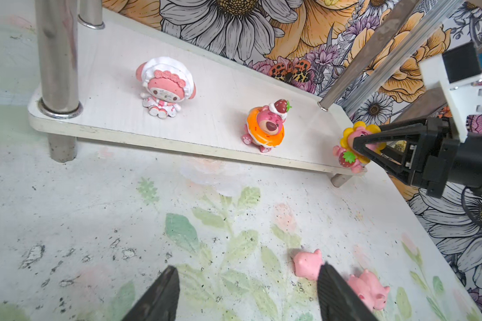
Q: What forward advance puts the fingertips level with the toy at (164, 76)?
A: Around 16.6 centimetres
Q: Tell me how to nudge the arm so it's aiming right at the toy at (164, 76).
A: 8.1 centimetres left / 5.2 centimetres up
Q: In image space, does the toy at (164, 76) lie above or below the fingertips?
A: Above
